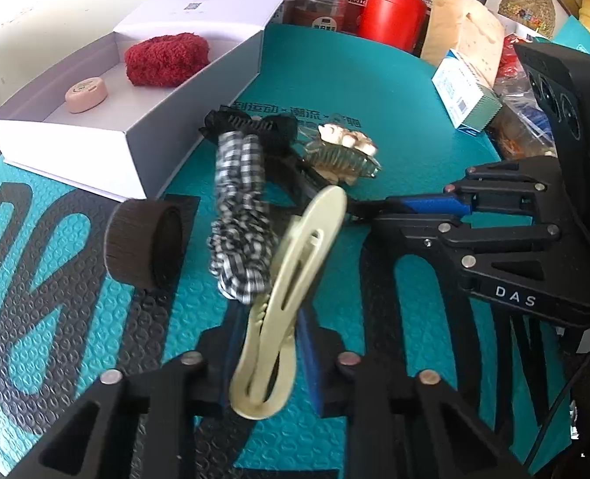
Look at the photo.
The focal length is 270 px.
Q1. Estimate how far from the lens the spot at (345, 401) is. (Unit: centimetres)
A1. 6.7 centimetres

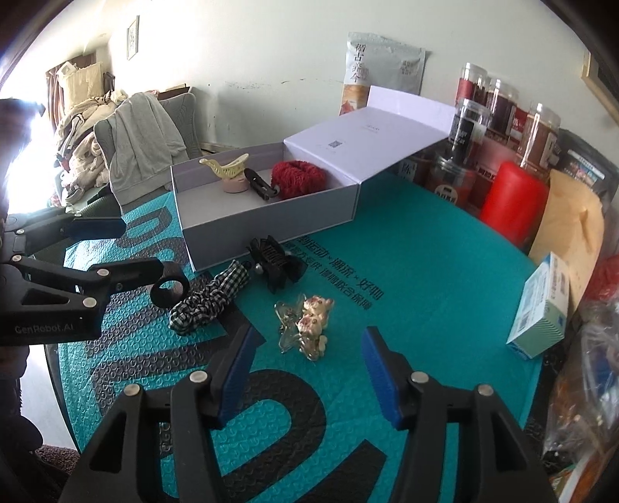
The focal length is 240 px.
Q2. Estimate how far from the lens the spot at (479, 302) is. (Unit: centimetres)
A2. 21.9 centimetres

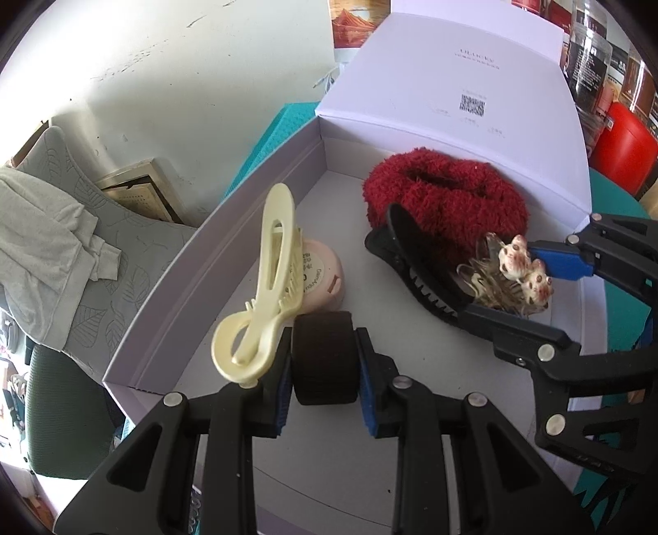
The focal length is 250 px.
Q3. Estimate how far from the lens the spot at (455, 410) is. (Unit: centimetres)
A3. 6.2 centimetres

